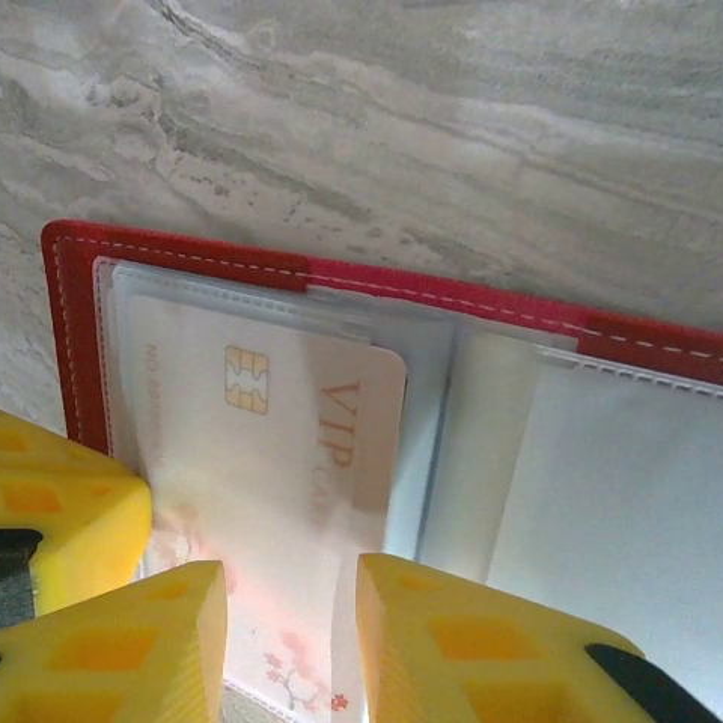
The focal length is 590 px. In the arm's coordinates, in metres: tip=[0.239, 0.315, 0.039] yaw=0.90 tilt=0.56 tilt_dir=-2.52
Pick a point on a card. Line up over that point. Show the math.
Card: pixel (268, 422)
Going straight down, the gripper lands at: (328, 543)
Error right in the picture ≈ -0.011 m
Error up in the picture ≈ 0.021 m
Picture right, in the arm's axes = (cos(yaw), sin(yaw)) = (cos(0.90), sin(0.90)) = (0.622, 0.783)
Picture up, in the arm's axes = (-sin(yaw), cos(yaw)) = (-0.783, 0.622)
Move = error right * picture right + error up * picture up = -0.011 * (0.622, 0.783) + 0.021 * (-0.783, 0.622) = (-0.023, 0.004) m
Target = tip + move = (0.239, 0.315) + (-0.023, 0.004) = (0.216, 0.319) m
Length of the move = sqrt((-0.023)^2 + 0.004^2) = 0.023 m
Lined up before the move (within 0.02 m)? 0.023 >= 0.02, so no
